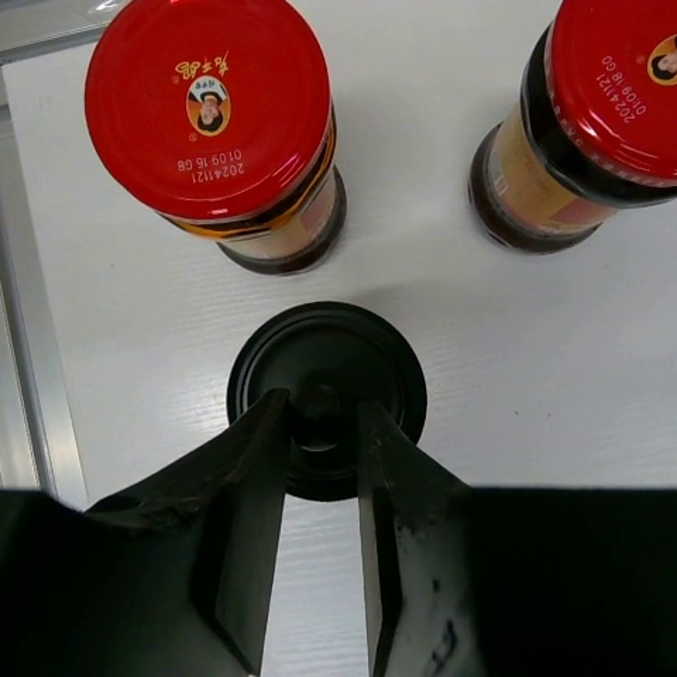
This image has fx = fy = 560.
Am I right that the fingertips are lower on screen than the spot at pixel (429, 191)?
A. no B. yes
B.
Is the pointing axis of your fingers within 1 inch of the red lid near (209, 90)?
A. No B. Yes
A.
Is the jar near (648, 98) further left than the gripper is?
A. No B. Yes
A.
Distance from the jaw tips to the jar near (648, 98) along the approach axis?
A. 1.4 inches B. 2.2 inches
B.
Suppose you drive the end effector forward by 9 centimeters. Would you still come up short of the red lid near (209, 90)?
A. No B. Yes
A.
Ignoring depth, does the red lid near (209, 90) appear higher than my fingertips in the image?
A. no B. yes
B.
